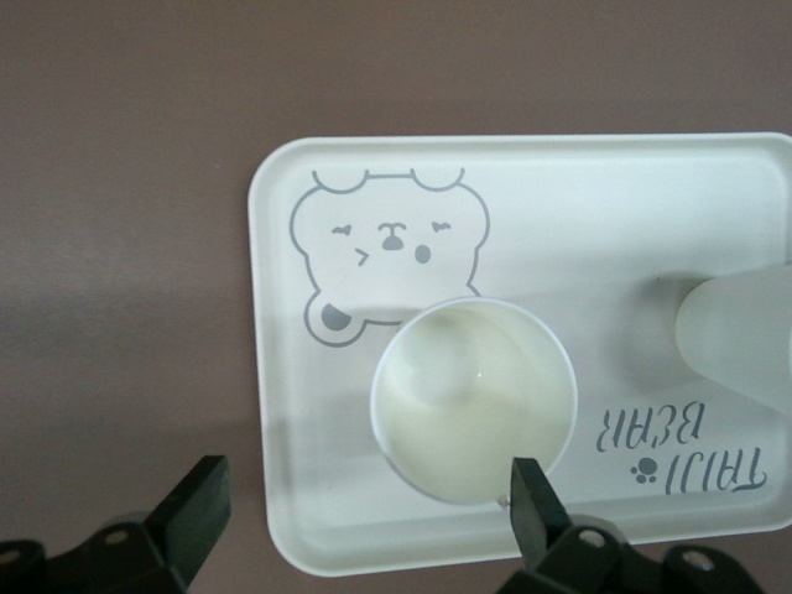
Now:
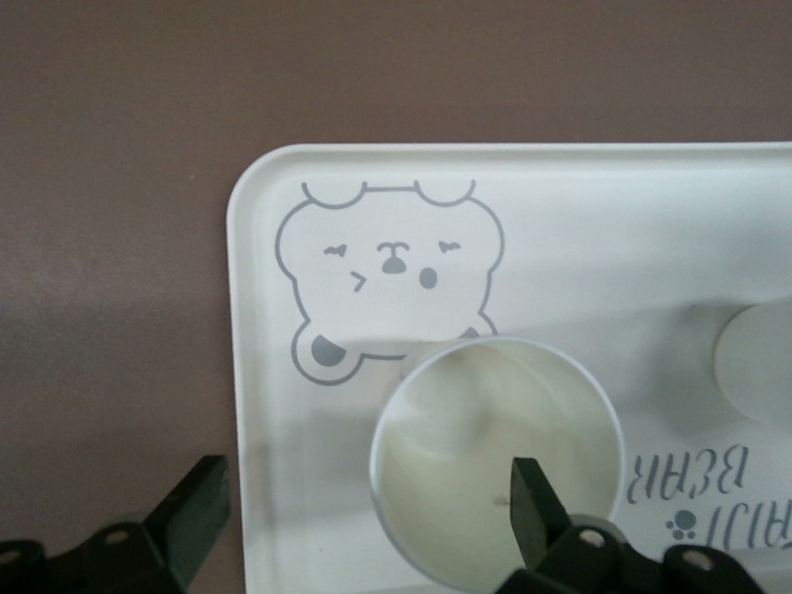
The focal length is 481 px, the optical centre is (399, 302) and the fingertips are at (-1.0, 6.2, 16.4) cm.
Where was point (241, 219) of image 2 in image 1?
[261, 203]
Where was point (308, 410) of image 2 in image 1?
[319, 368]
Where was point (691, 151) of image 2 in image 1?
[657, 141]
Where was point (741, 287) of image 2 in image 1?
[701, 262]
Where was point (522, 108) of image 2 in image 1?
[507, 103]
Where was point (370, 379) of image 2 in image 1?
[372, 341]
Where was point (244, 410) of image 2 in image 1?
[264, 368]
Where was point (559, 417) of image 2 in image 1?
[532, 376]
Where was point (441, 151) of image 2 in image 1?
[433, 143]
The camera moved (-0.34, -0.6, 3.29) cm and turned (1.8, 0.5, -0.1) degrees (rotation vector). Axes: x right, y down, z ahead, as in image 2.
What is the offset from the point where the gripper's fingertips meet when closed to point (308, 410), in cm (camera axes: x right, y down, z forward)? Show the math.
In image 1: (319, 368)
Lens distortion: small
With the camera's turn undone = (319, 368) rotated by (-1.8, -0.5, 0.1) degrees = (314, 383)
Parallax in y = 383 - 410 = -27 px
Pixels from centre = 383 - 302 = 81 px
Depth = (focal length * move down - pixels from centre * move ahead) / parallax = (481 * (-0.6) - 81 * 3.29) / (-27) = (-288.6 - 266.49) / (-27) = -555.09 / (-27) = 20.6 cm
Right of the camera = (x - centre x) * depth / focal length = (308 - 399) * 20.6 / 481 = -3.9 cm
Down from the camera = (y - centre y) * depth / focal length = (410 - 302) * 20.6 / 481 = 4.6 cm
From the fingertips = (right, down, depth) - fingertips = (-3.9, 4.6, 20.6) - (-1.0, 6.2, 16.4) = (-2.9, -1.6, 4.2) cm
Between the fingers? no
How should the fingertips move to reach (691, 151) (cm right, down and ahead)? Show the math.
In image 1: (657, 141)
Lens distortion: small
With the camera's turn undone = (657, 141) rotated by (-1.8, -0.5, 0.1) degrees = (649, 159)
Parallax in x = 649 - 691 = -42 px
Pixels from centre = 649 - 399 = 250 px
Depth = (focal length * move right - pixels from centre * move ahead) / parallax = (481 * (-0.34) - 250 * 3.29) / (-42) = (-163.54 - 822.5) / (-42) = -986.04 / (-42) = 23.5 cm
Right of the camera ~ 14.4 cm
Down from the camera ~ -7.5 cm
From the fingertips = (right, down, depth) - fingertips = (14.4, -7.5, 23.5) - (-1.0, 6.2, 16.4) = (15.4, -13.7, 7.1) cm
Between the fingers? no
